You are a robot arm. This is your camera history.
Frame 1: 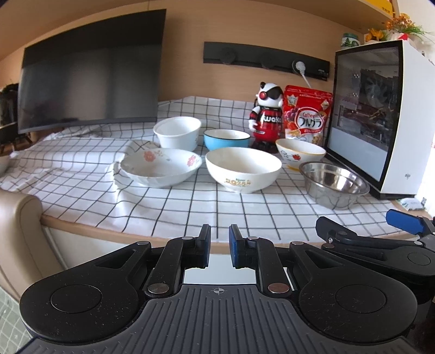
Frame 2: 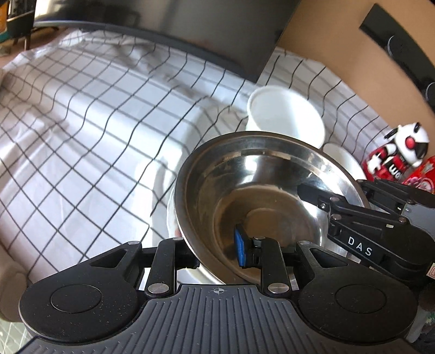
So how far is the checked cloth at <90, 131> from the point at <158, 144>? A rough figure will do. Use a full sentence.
Taking depth into account, the checked cloth at <90, 131> and the point at <158, 144> are 5 inches apart.
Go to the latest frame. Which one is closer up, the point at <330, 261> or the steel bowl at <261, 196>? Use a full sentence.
From the camera's viewpoint, the closer of the point at <330, 261> and the steel bowl at <261, 196> is the point at <330, 261>.
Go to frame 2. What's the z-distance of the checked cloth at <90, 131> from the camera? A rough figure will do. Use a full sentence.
Along the camera's viewing axis, the checked cloth at <90, 131> is 10 inches out.
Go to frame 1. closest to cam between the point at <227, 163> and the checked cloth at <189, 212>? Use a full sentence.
For the point at <227, 163> versus the checked cloth at <189, 212>, closer to the camera is the checked cloth at <189, 212>.
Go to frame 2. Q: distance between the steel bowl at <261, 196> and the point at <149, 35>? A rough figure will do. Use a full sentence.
The distance of the steel bowl at <261, 196> from the point at <149, 35> is about 15 inches.
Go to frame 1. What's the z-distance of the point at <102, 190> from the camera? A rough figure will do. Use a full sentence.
The point at <102, 190> sits 15 inches from the camera.
